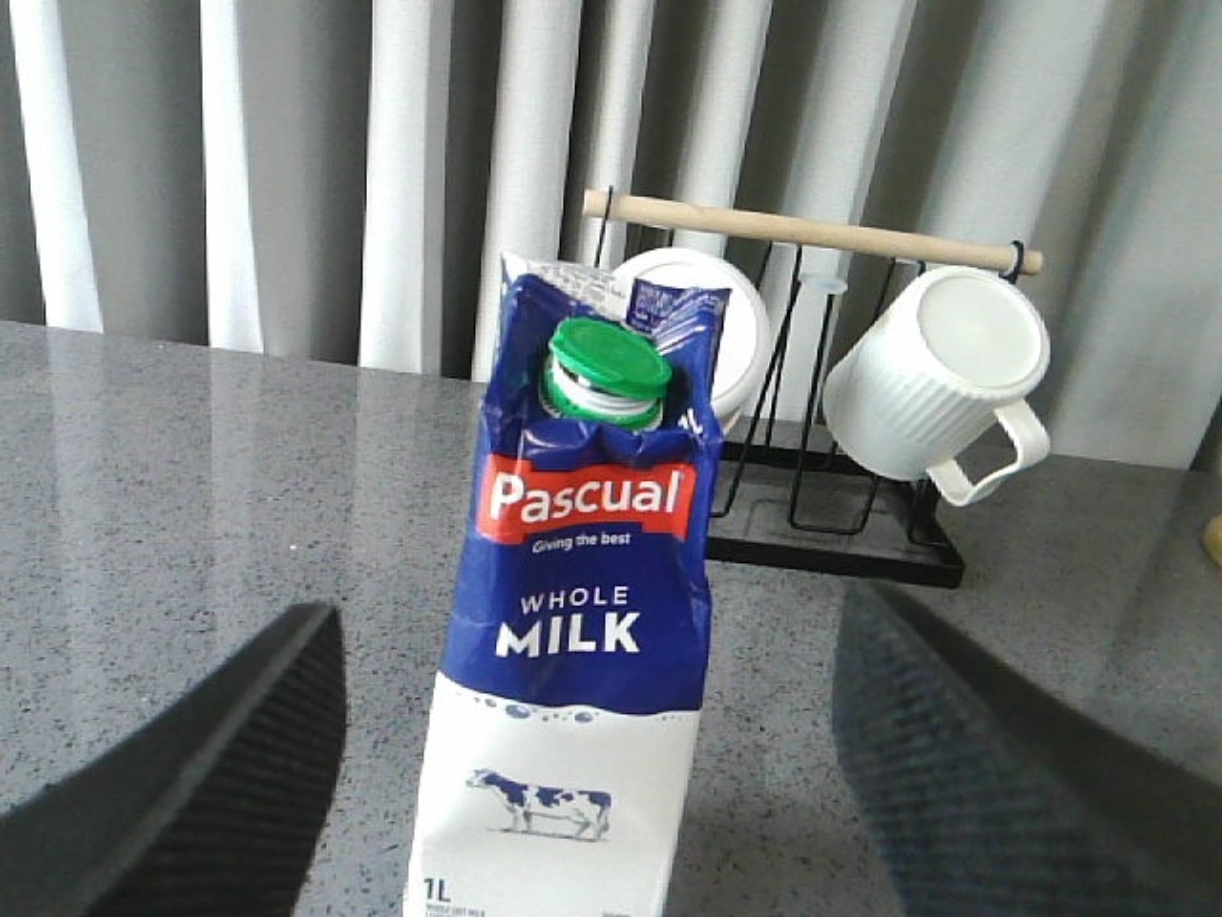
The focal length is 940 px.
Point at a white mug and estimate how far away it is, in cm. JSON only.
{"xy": [944, 367], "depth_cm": 43.8}
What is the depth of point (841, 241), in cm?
49.7
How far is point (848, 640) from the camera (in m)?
0.113
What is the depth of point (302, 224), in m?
0.656
